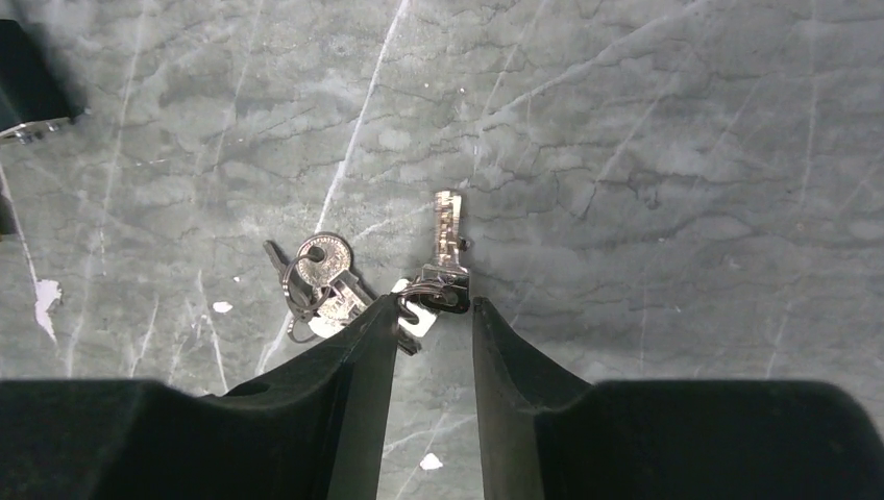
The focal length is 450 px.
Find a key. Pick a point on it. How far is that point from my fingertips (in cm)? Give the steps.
Where the fingertips would meet: at (432, 304), depth ≈ 14.9 cm
Key: at (443, 271), depth ≈ 15.3 cm
Forward = object depth - fingertip depth = 15.3 - 14.9 = 0.4 cm
Right of the fingertips ≈ 0.4 cm
Down from the fingertips ≈ -1.1 cm
Total distance = sqrt(forward^2 + right^2 + down^2) = sqrt(0.4^2 + 0.4^2 + (-1.1)^2) = 1.2 cm
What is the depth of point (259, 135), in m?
0.15
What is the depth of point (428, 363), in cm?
17.2
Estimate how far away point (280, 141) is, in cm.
14.8
